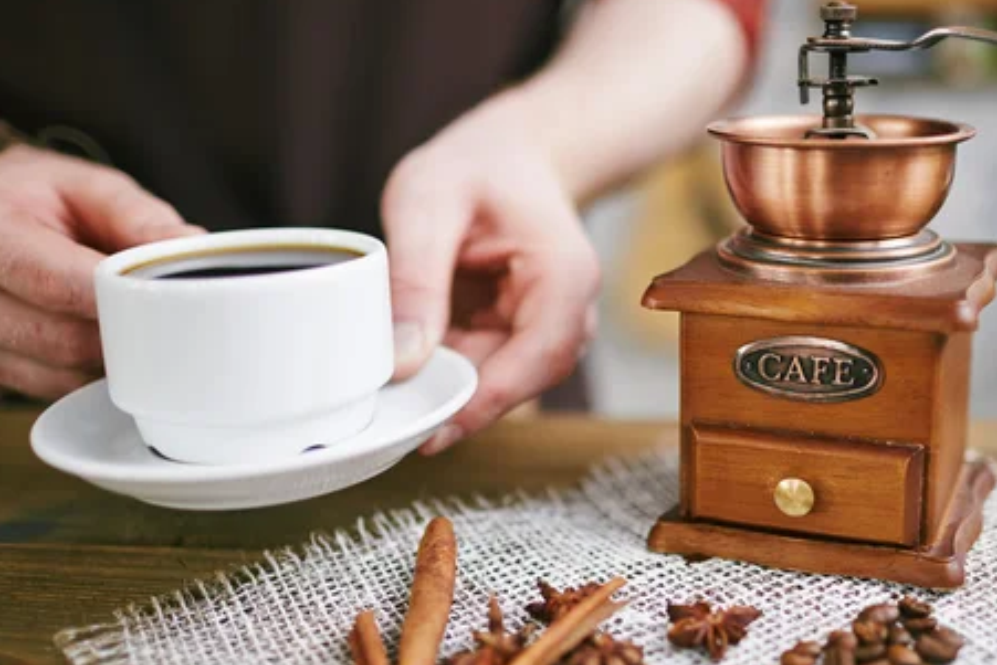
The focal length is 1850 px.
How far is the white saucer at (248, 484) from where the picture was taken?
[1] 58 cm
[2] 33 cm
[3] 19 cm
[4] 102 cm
1
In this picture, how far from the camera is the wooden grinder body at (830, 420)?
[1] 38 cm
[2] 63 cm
2
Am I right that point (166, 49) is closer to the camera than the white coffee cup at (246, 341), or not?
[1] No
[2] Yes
1
